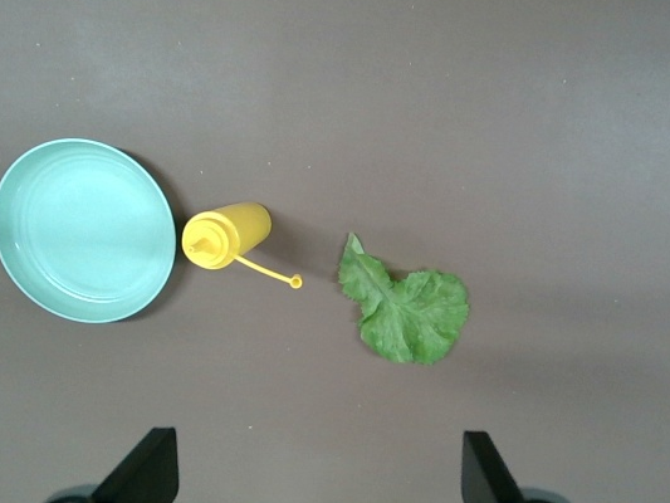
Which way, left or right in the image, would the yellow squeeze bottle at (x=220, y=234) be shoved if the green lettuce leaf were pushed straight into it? left
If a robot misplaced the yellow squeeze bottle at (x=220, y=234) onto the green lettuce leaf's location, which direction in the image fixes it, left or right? left
